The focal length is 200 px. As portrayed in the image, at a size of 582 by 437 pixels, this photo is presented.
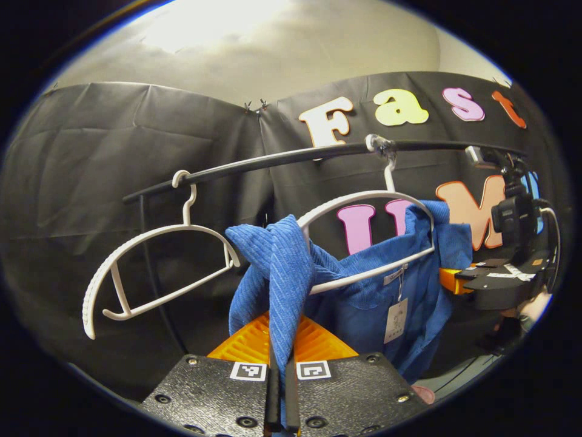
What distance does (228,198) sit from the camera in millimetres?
822

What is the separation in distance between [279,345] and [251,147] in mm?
1090

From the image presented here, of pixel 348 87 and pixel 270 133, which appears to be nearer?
pixel 348 87

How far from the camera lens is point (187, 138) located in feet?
2.18

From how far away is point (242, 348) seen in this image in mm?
77

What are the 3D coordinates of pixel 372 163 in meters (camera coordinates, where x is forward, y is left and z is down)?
(0.652, -0.305, -0.231)

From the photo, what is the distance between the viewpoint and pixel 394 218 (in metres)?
0.59

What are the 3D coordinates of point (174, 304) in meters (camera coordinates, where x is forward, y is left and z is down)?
(0.515, 0.395, 0.334)

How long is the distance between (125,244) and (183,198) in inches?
22.70

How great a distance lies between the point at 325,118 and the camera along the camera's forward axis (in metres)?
0.81

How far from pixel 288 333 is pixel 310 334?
1.7cm

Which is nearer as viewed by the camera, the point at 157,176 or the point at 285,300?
the point at 285,300

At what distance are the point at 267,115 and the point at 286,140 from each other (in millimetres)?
354

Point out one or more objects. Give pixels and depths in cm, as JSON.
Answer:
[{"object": "black rail", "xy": [269, 164], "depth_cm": 23.9}]

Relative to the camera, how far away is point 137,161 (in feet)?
1.56

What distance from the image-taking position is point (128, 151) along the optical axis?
1.444 feet

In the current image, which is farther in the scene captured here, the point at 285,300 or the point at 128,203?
the point at 128,203

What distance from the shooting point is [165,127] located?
574 mm
